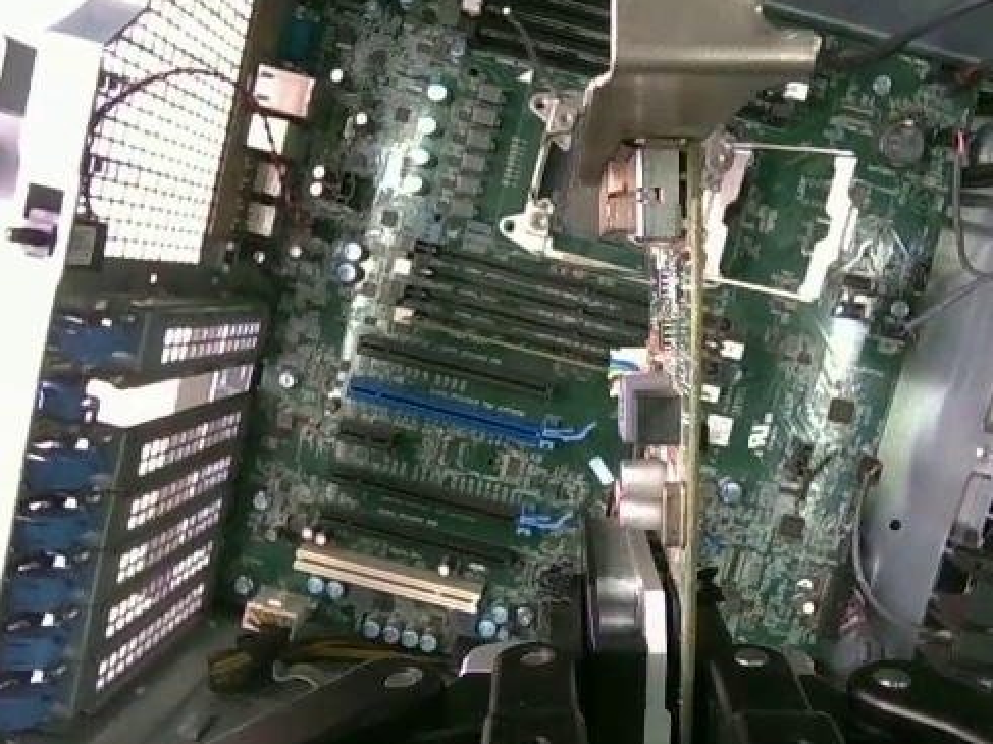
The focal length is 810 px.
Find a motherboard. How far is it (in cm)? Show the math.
Pixel: (469, 325)
Endpoints: (243, 248), (886, 405)
Apparent span = √((886 − 243)² + (405 − 248)²) = 662 px
True span ≈ 30.0 cm
Depth = focal length × true span ÷ apparent span = 810 × 30.0 ÷ 662 = 36.7 cm
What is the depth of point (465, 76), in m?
0.356
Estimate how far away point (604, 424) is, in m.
0.369
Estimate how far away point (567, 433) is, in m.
0.361
